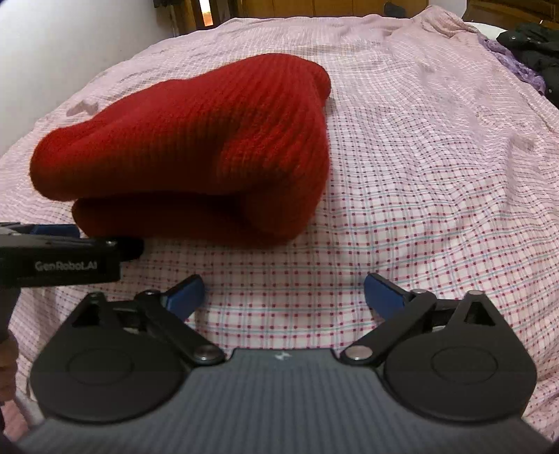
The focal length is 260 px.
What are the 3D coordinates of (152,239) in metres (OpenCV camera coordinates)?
(-0.094, 0.016, 0.169)

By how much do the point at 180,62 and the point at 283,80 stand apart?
0.623m

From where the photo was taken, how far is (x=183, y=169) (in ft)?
0.379

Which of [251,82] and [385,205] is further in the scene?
[385,205]

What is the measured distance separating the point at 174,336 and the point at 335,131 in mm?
215

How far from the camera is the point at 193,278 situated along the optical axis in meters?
0.128

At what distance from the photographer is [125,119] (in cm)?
11.9

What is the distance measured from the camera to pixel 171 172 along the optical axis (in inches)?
4.59

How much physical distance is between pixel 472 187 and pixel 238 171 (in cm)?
17.0

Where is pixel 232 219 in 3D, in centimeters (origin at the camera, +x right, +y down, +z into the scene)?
(-2.8, 0.1, 14.1)

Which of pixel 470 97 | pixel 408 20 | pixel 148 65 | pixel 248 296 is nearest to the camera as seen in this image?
pixel 248 296

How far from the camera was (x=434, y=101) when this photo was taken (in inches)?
10.39

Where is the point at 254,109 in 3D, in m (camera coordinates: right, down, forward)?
(-0.013, -0.048, 0.108)

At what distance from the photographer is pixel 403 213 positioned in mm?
158

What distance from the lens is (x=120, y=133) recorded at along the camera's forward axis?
112 millimetres

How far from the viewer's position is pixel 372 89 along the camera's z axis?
31.1 centimetres

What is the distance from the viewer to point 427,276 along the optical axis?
0.458 ft

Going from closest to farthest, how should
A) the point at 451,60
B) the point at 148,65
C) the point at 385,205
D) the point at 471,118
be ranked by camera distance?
the point at 385,205
the point at 471,118
the point at 451,60
the point at 148,65

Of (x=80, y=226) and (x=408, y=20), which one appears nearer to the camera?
(x=80, y=226)

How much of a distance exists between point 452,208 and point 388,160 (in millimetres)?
67

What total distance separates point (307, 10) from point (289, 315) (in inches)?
111.94

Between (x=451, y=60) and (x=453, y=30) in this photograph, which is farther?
(x=453, y=30)

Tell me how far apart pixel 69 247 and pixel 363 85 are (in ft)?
1.231
